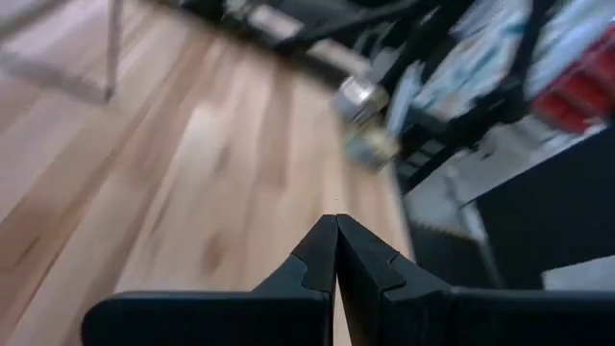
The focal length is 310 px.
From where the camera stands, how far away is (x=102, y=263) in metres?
0.236

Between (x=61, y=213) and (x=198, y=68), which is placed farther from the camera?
(x=198, y=68)

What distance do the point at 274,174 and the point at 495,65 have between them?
2839 mm

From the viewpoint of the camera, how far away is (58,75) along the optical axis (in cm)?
32.3

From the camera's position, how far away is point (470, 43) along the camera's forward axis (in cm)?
291.1

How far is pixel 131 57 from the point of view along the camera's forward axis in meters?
0.392

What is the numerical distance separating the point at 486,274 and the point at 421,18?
187.8cm

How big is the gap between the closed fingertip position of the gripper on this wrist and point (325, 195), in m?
0.295

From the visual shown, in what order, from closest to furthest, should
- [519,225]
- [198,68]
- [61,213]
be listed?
[61,213] < [198,68] < [519,225]

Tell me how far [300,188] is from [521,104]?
0.530 metres

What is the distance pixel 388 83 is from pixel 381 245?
0.574m

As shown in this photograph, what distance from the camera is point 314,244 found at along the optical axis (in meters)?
0.079

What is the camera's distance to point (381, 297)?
0.193ft

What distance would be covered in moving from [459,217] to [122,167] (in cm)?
235.0

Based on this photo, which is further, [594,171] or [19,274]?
[594,171]

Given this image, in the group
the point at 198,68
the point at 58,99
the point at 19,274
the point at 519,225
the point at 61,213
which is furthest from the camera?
the point at 519,225

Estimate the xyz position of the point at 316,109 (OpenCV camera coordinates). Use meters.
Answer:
(0.012, -0.113, 0.528)

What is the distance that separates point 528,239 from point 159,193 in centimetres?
222.3

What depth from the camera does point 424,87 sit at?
330.9 centimetres

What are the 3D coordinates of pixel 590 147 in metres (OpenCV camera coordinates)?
(1.633, -0.163, 1.788)

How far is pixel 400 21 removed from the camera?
53.6 centimetres

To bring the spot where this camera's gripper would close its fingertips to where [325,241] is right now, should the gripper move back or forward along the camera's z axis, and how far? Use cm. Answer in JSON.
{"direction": "back", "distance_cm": 2.9}

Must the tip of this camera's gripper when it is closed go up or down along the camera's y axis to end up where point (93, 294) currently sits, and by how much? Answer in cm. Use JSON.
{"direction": "down", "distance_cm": 6.7}

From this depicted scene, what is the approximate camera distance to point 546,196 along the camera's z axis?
190.3 cm

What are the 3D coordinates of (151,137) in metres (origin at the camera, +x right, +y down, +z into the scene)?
(-0.169, -0.040, 0.330)

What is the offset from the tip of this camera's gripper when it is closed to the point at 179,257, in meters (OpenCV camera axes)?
(-0.122, 0.051, 0.157)

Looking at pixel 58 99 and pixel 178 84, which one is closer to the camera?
pixel 58 99
